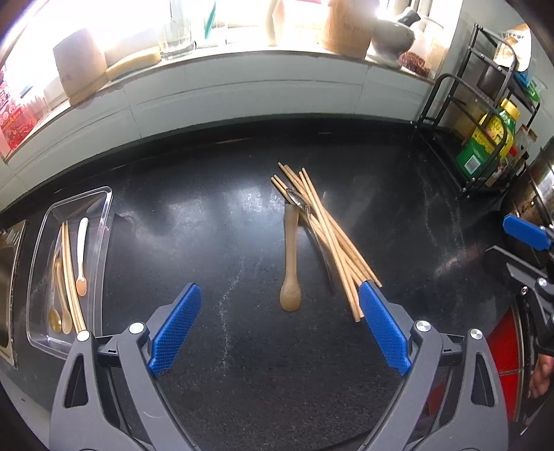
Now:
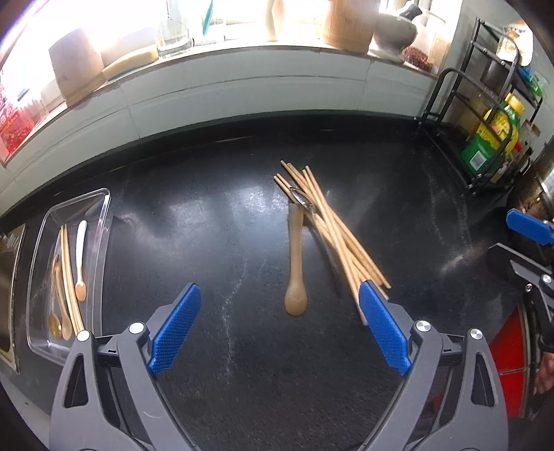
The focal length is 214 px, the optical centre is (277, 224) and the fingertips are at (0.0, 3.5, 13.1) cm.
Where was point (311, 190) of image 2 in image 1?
[307, 192]
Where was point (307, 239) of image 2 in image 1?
[302, 238]
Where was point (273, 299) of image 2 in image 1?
[269, 296]
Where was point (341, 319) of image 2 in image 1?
[334, 316]
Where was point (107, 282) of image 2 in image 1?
[108, 280]
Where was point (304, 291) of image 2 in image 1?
[298, 288]
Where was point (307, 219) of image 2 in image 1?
[302, 219]
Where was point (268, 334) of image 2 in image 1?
[263, 329]
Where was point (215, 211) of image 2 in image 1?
[214, 211]
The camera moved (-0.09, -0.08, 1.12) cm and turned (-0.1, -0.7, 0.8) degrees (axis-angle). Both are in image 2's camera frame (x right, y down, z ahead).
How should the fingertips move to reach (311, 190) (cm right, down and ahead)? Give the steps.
Same point in image 1: (307, 192)
Lens distortion: small
Corrected for the turn = (307, 192) rotated by (0.1, 0.7, -0.8) degrees = (309, 191)
Parallax in x = 309 - 311 = -2 px, too small to triangulate
Depth ≈ 30.4 cm
Right of the camera ≈ 5.0 cm
Down from the camera ≈ -4.9 cm
Offset = (right, down, depth) - fingertips = (5.0, -4.9, 30.4) - (0.0, 3.5, 13.1) = (5.0, -8.4, 17.3) cm
Between the fingers? no
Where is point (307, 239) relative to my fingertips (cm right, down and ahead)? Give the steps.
Same point in image 1: (302, 238)
Lens distortion: small
Corrected for the turn = (302, 238) rotated by (0.1, 0.7, -0.8) degrees = (305, 237)
Parallax in x = 305 - 307 = -2 px, too small to triangulate
Depth ≈ 27.5 cm
Right of the camera = (x - centre x) * depth / focal length = (307 - 277) * 27.5 / 214 = 3.9 cm
Down from the camera = (y - centre y) * depth / focal length = (239 - 224) * 27.5 / 214 = 1.9 cm
Offset = (right, down, depth) - fingertips = (3.9, 1.9, 27.5) - (0.0, 3.5, 13.1) = (3.9, -1.6, 14.4) cm
Between the fingers? no
